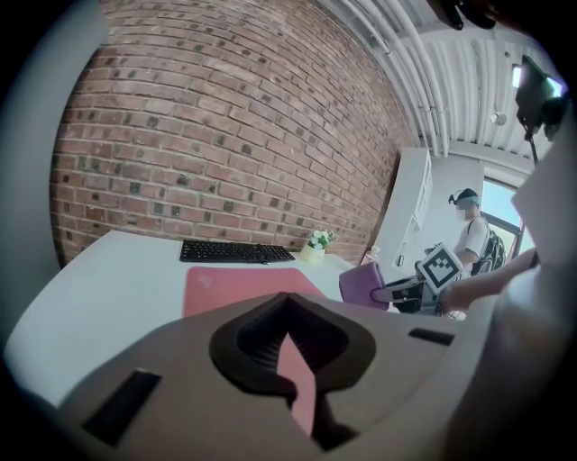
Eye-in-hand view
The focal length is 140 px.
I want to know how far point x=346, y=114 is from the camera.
Close to 64.2 centimeters.

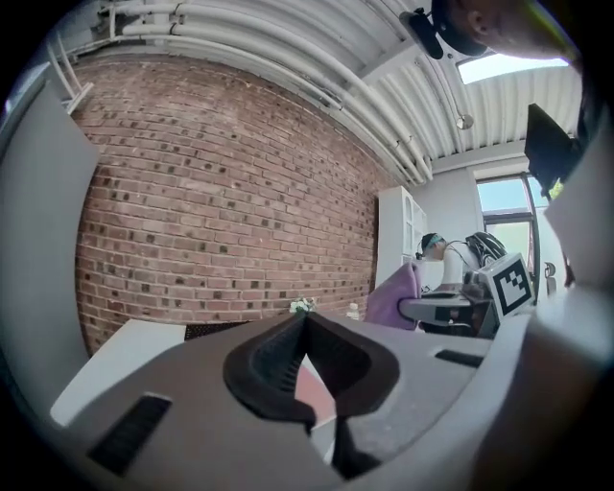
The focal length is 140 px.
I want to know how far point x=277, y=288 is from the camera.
Close to 83.8 centimeters.

